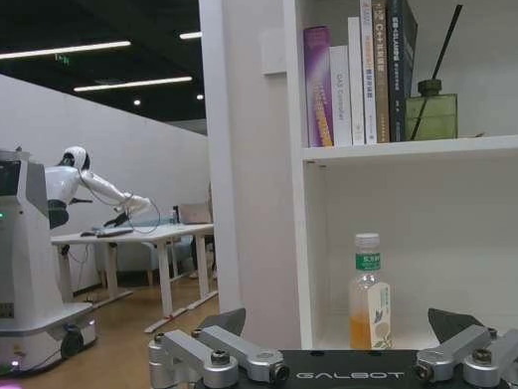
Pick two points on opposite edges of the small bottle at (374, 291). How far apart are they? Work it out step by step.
Physical span ≈ 6.6 cm
Edges: (349, 292), (389, 291)
Apparent span = √((389 − 349)² + (292 − 291)²) = 40 px
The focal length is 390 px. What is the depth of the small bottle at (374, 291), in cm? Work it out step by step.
Distance from the camera = focal length × physical span ÷ apparent span = 390 × 6.6 ÷ 40 = 64.3 cm
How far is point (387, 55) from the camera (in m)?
0.628
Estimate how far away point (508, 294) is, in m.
0.817
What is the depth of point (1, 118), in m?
3.346
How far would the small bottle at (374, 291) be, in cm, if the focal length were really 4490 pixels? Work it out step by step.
Distance from the camera = focal length × physical span ÷ apparent span = 4490 × 6.6 ÷ 40 = 740.9 cm
